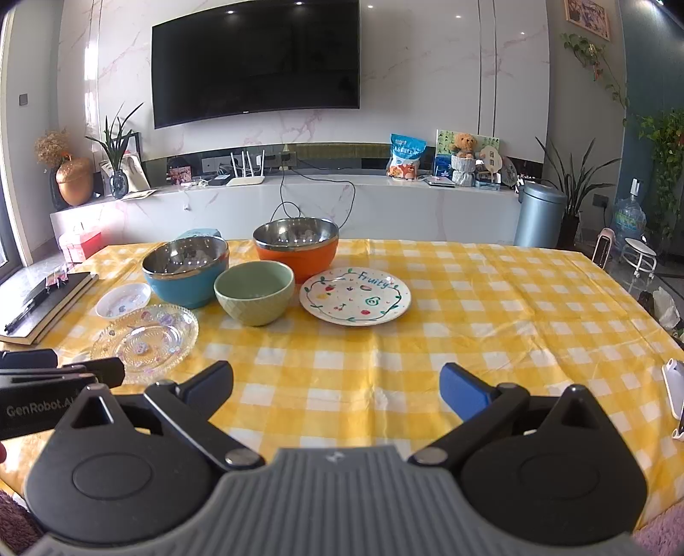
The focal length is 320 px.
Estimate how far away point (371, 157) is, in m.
1.73
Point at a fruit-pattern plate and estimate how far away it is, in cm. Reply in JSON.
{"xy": [354, 294], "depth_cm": 43.4}
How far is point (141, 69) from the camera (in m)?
1.38
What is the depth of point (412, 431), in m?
0.25
